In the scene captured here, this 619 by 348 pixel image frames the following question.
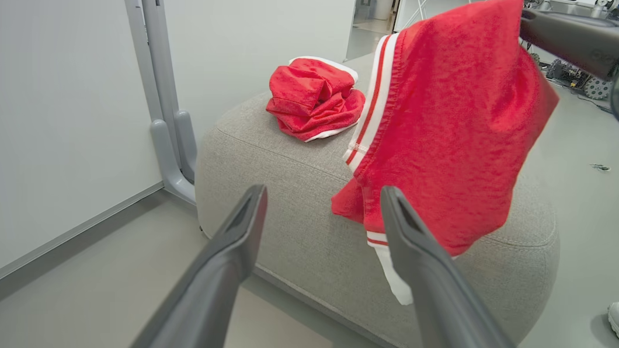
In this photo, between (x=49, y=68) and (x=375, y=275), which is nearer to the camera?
(x=375, y=275)

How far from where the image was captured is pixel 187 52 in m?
0.672

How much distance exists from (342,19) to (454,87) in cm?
124.1

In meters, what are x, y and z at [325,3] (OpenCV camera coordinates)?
(0.063, -0.657, 1.095)

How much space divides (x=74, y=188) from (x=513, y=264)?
735 mm

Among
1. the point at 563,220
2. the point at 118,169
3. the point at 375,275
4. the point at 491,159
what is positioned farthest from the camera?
the point at 563,220

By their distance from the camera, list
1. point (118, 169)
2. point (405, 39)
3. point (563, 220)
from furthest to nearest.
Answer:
point (563, 220)
point (118, 169)
point (405, 39)

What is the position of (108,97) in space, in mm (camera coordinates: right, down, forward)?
(-390, -150, 552)

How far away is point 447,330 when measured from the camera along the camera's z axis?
59 millimetres

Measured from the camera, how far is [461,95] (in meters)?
0.182

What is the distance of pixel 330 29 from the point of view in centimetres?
118.7

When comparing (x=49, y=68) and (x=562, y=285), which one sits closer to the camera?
(x=49, y=68)

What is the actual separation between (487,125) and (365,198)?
0.102 metres

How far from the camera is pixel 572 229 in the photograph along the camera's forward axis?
2.771 feet

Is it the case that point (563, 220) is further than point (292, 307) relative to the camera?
Yes

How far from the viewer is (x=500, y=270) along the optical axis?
0.994ft

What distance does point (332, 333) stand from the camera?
1.715 ft

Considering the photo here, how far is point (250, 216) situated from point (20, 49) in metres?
0.573

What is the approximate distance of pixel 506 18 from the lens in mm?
161

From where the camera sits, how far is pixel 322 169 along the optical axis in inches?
15.13

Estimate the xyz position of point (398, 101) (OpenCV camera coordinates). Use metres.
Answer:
(0.063, -0.051, 0.199)

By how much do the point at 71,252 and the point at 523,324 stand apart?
82.4cm

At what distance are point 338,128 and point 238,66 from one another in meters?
0.545
